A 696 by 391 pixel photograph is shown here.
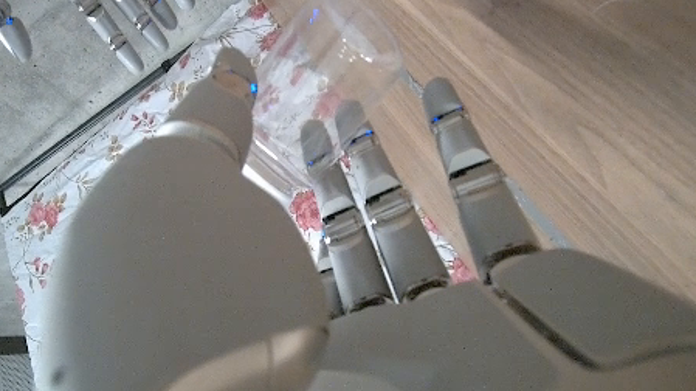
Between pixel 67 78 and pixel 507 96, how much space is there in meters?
0.91

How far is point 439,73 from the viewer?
0.988 ft

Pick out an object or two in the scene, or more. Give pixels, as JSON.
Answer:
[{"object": "bottle", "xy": [338, 41]}]

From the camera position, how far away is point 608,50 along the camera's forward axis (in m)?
0.17

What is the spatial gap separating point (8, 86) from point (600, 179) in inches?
39.48

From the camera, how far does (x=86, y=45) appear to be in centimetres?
70.5

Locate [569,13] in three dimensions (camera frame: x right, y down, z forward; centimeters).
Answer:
(9.6, -7.3, 17.8)

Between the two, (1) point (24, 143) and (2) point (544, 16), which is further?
(1) point (24, 143)

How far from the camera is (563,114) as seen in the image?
21.5cm

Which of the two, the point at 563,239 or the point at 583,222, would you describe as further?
the point at 563,239

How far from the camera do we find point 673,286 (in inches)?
8.58

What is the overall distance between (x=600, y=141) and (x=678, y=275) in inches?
3.07

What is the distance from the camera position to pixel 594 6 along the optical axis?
16.7 centimetres

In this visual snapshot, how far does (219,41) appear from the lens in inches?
29.73

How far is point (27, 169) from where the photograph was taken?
77.9cm

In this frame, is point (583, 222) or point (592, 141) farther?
point (583, 222)

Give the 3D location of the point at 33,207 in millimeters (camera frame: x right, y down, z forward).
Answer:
(-768, 24, 730)

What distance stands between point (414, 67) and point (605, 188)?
17.3 cm
